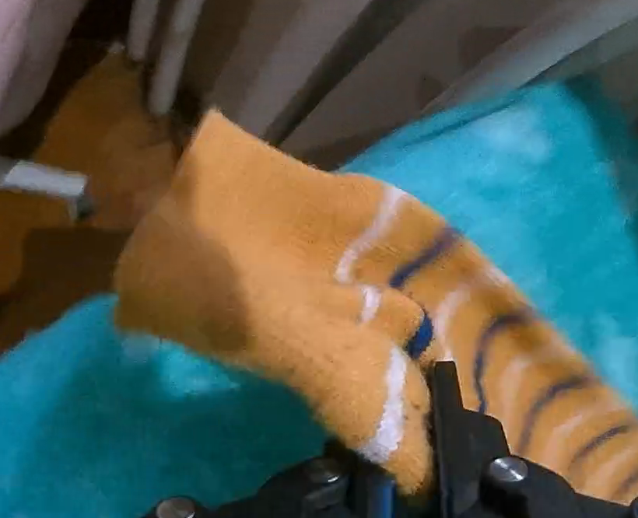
The estimated depth of pixel (x=194, y=379) from the camera is 13.4cm.
Pixel (x=41, y=266) has a depth from the camera of 74.8cm.
The camera sees pixel (x=180, y=463) at a depth of 12.7cm.
Taking pixel (x=470, y=432) as the reference, pixel (x=620, y=95) is farther away by 17.3cm.
Along the camera's viewing axis, pixel (x=161, y=374) is 13.2cm out.
The camera depth at pixel (x=53, y=125) is 78.5cm.
